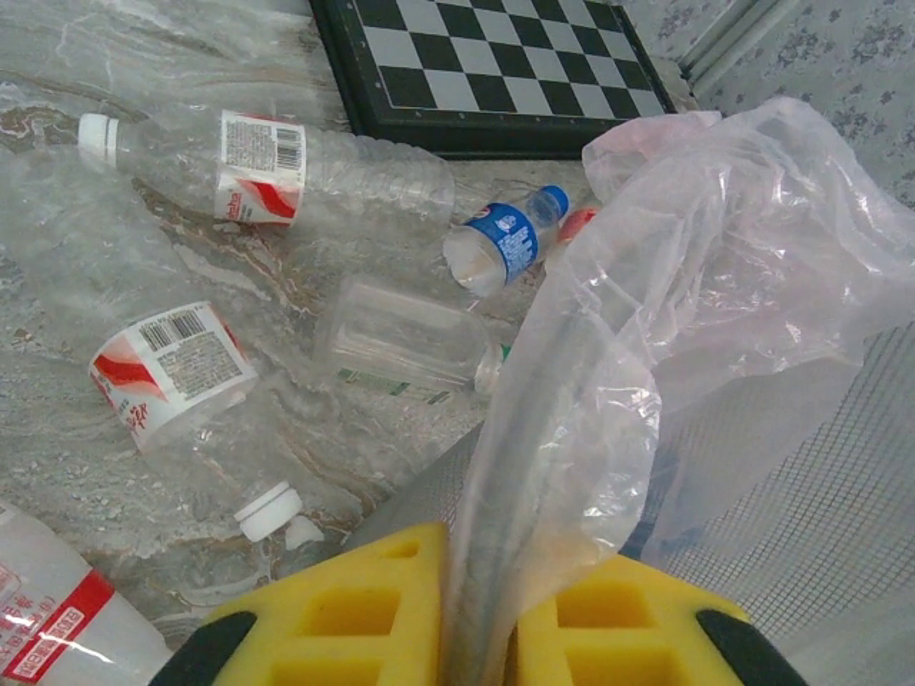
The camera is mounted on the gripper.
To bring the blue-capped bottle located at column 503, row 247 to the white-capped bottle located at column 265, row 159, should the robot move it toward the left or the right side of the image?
left
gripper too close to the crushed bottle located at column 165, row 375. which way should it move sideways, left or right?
right
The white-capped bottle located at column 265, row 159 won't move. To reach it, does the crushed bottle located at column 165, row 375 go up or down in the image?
up
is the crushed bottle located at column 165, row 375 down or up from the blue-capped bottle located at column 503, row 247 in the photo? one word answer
down
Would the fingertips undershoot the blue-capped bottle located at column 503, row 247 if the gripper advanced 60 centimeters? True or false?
false
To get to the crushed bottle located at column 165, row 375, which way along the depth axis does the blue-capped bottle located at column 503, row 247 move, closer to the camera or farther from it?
closer
